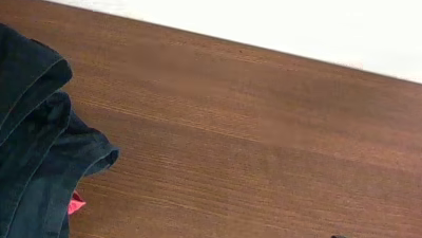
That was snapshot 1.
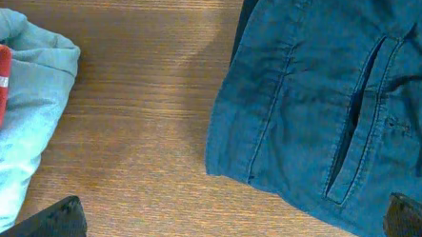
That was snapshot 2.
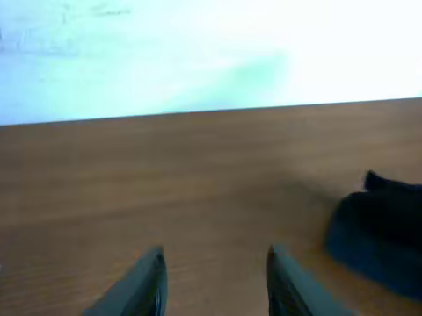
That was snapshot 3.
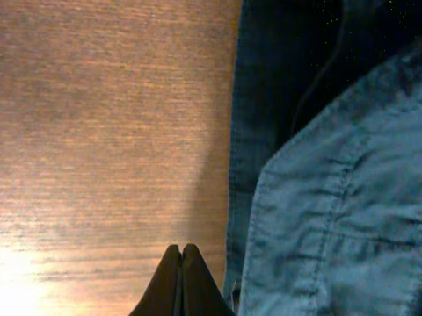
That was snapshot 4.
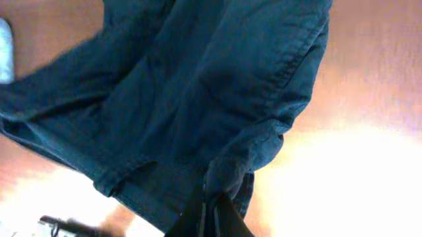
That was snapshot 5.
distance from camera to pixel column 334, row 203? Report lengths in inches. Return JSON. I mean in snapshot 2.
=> {"result_in": 8.1}
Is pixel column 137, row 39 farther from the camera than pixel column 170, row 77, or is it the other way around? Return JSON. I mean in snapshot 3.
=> {"result": "pixel column 170, row 77"}
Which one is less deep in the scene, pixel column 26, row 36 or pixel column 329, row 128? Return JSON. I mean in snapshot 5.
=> {"result": "pixel column 329, row 128"}
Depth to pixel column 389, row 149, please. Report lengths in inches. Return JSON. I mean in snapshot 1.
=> {"result_in": 19.9}
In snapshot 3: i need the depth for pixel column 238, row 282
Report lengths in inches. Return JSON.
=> {"result_in": 13.6}
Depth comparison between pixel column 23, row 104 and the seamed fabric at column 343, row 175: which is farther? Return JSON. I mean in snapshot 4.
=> {"result": "seamed fabric at column 343, row 175"}
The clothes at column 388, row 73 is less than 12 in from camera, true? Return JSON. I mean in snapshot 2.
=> {"result": true}
